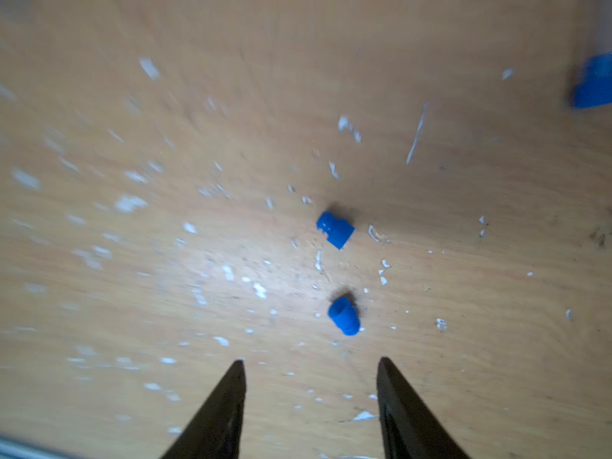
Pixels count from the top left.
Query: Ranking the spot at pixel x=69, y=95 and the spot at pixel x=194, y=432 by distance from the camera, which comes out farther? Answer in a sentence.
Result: The spot at pixel x=69, y=95 is more distant.
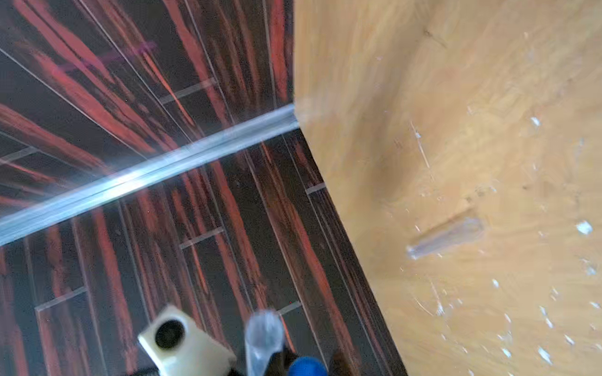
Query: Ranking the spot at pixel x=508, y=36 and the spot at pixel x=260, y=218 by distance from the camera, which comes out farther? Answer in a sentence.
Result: The spot at pixel x=260, y=218 is more distant.
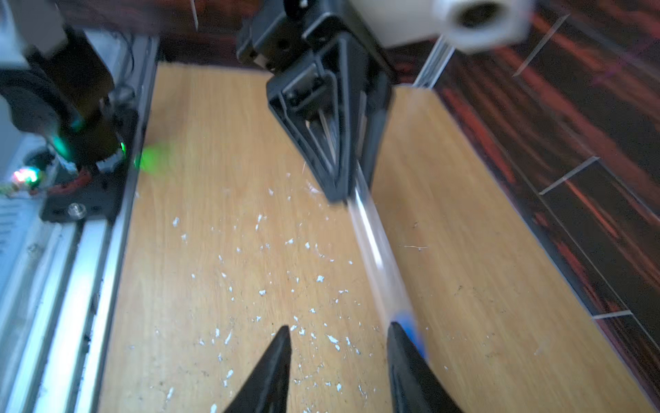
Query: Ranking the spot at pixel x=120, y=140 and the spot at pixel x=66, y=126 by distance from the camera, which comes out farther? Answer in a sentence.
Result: The spot at pixel x=120, y=140 is more distant.
